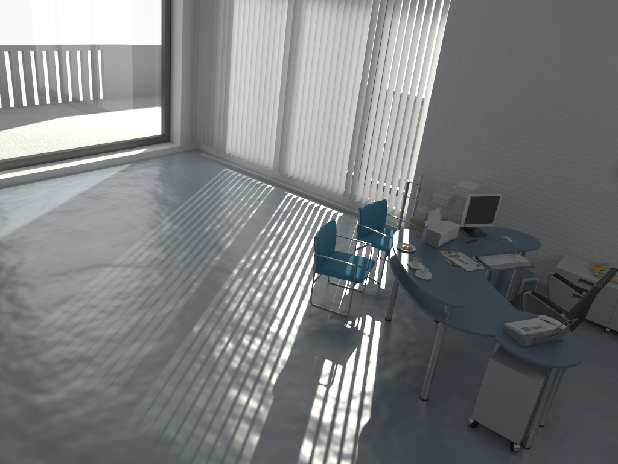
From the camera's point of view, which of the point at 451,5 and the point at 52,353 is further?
the point at 451,5

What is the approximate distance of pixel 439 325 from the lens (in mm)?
3817

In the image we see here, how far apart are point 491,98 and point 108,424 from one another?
485 cm

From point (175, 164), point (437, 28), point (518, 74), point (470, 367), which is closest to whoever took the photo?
point (470, 367)

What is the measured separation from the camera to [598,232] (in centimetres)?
552

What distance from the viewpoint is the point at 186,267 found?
5.49 meters

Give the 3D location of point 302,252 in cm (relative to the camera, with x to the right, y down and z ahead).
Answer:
(-8, 23, 612)

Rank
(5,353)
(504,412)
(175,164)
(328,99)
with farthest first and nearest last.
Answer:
(175,164) → (328,99) → (5,353) → (504,412)

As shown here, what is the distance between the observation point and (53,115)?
24.2ft

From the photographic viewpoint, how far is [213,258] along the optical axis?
18.8 feet

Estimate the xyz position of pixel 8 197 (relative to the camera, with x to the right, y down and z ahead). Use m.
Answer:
(-3.67, -0.42, 6.53)

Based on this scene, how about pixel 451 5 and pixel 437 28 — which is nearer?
pixel 451 5

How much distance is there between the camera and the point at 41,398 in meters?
3.66

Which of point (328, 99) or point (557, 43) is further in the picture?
point (328, 99)

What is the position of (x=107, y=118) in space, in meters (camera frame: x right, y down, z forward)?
(-3.03, -1.71, 8.04)

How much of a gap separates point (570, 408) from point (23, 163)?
6994 mm

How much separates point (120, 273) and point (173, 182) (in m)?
2.64

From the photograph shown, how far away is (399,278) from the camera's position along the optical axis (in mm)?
4210

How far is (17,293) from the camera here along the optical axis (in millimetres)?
4733

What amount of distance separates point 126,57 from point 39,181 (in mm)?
2275

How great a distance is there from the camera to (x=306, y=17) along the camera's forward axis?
7052 millimetres

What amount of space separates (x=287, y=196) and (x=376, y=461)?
4.71 metres

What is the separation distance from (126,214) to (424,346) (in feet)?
12.7
